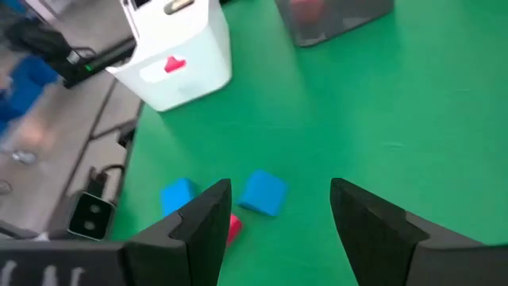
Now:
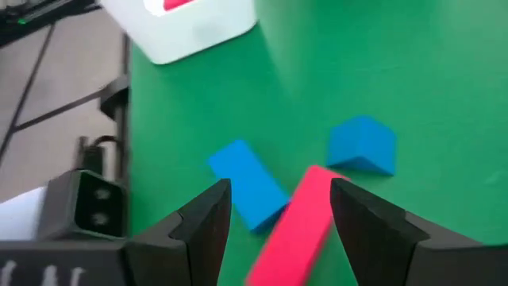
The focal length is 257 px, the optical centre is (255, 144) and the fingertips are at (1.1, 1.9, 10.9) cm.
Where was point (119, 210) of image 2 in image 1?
[105, 221]
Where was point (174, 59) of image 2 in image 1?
[167, 107]
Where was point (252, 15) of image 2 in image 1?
[225, 76]
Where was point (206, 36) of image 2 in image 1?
[189, 92]
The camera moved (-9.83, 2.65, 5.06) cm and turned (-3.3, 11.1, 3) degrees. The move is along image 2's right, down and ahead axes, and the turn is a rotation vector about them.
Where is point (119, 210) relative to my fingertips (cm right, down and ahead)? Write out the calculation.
Match in image 1: (105, 221)
Lens distortion: small
Without the rotation = (105, 221) rotated by (3.3, -11.1, -3) degrees = (37, 225)
Disparity in x = 37 − 119 = -82 px
Pixels from centre = 37 − 255 = -218 px
Depth = (focal length × move right − pixels from centre × move ahead) / disparity = (257 × (-9.83) − (-218) × 5.06) / (-82) = (-2526.31 − (-1103.08)) / (-82) = -1423.23 / (-82) = 17.4 cm
Right of the camera = (x − centre x) × depth / focal length = (119 − 255) × 17.4 / 257 = -9.2 cm
Down from the camera = (y − centre y) × depth / focal length = (210 − 144) × 17.4 / 257 = 4.5 cm
Offset = (right, down, depth) − fingertips = (-9.2, 4.5, 17.4) − (1.1, 1.9, 10.9) = (-10.3, 2.6, 6.5) cm
If I closed now, would that point be between the fingertips? no
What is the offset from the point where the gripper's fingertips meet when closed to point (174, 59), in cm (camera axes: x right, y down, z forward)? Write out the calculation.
Match in image 1: (167, 107)
Lens distortion: small
Without the rotation = (167, 107) rotated by (3.3, -11.1, -3) degrees = (103, 94)
Disparity in x = 103 − 174 = -71 px
Pixels from centre = 103 − 255 = -152 px
Depth = (focal length × move right − pixels from centre × move ahead) / disparity = (257 × (-9.83) − (-152) × 5.06) / (-71) = (-2526.31 − (-769.12)) / (-71) = -1757.19 / (-71) = 24.7 cm
Right of the camera = (x − centre x) × depth / focal length = (174 − 255) × 24.7 / 257 = -7.8 cm
Down from the camera = (y − centre y) × depth / focal length = (59 − 144) × 24.7 / 257 = -8.2 cm
Offset = (right, down, depth) − fingertips = (-7.8, -8.2, 24.7) − (1.1, 1.9, 10.9) = (-8.9, -10.1, 13.8) cm
If I closed now, would that point be between the fingertips? no
